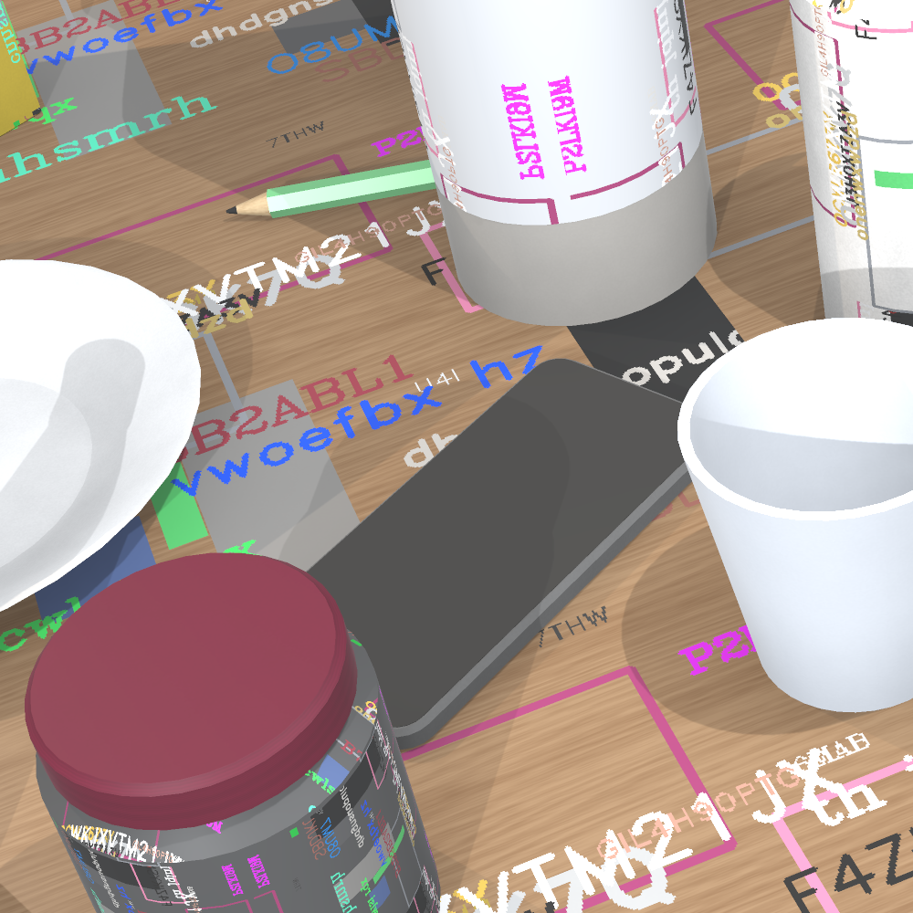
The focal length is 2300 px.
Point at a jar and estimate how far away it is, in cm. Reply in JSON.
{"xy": [225, 749], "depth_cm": 48.6}
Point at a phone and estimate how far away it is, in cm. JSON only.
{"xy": [501, 534], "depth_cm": 65.3}
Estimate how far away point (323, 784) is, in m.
0.50
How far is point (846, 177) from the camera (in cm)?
64.2
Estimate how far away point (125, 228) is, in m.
0.83
